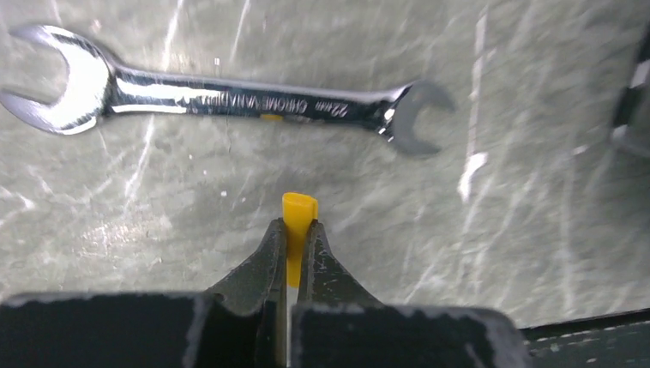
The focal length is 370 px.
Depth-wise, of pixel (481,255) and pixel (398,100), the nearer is pixel (398,100).
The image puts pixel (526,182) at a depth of ten inches.
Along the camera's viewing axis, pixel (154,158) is seven inches out.
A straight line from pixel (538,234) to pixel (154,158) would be ten inches long.
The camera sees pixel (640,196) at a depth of eleven inches.
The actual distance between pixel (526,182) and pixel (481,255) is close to two inches.
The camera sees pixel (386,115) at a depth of eight inches.
